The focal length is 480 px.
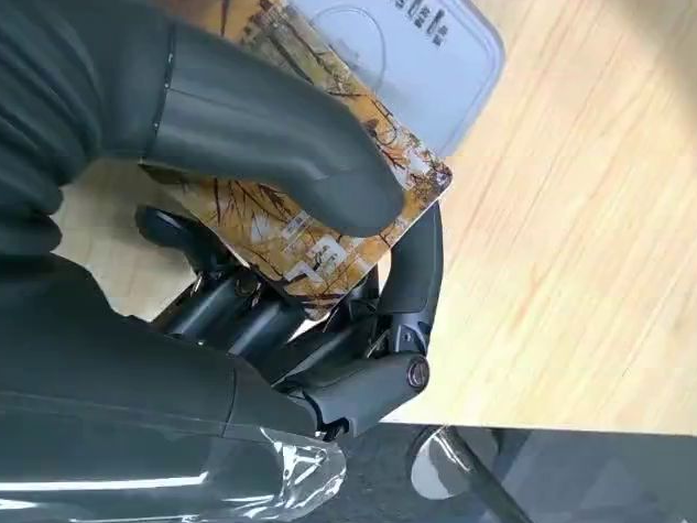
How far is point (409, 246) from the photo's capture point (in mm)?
135

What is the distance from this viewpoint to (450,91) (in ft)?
0.484

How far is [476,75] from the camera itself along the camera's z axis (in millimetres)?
148

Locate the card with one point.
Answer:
(298,213)

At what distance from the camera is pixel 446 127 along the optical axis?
152mm

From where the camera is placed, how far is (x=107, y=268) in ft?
0.554
